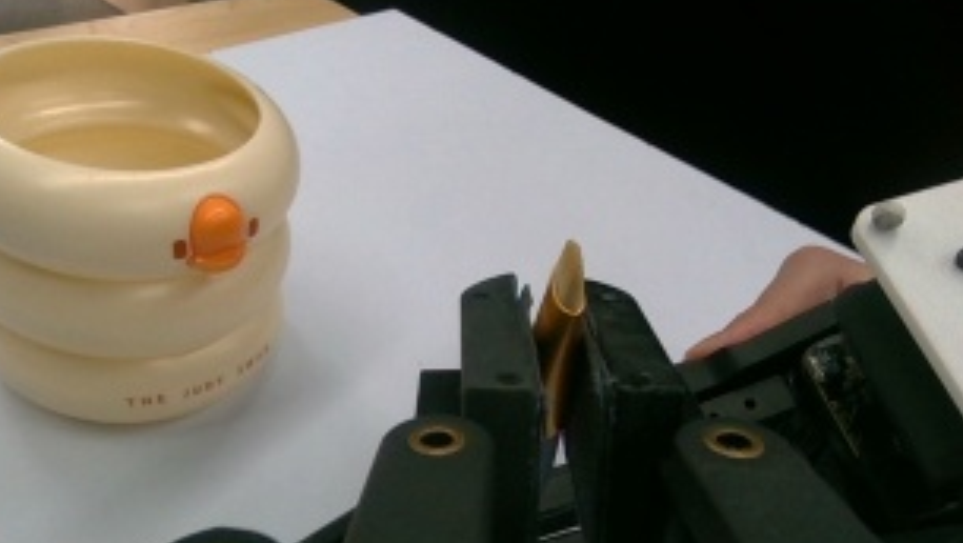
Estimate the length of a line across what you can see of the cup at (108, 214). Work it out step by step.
Actual size ≈ 12.5 cm
Opposite edges: (108, 39), (108, 421)
Size in pixels = 421 − 39 = 382 px
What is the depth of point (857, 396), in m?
0.163
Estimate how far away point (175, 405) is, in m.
0.228
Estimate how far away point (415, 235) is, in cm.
36.1
